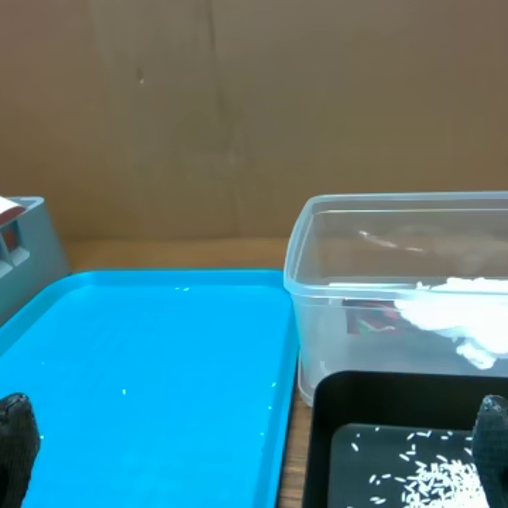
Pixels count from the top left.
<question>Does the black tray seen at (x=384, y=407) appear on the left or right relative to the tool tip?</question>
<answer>right</answer>
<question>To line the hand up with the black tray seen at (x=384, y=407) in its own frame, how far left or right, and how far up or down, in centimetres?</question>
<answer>right by 9.0cm / down by 15.9cm</answer>
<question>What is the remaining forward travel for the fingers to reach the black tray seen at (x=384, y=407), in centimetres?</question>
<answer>~17.3cm</answer>
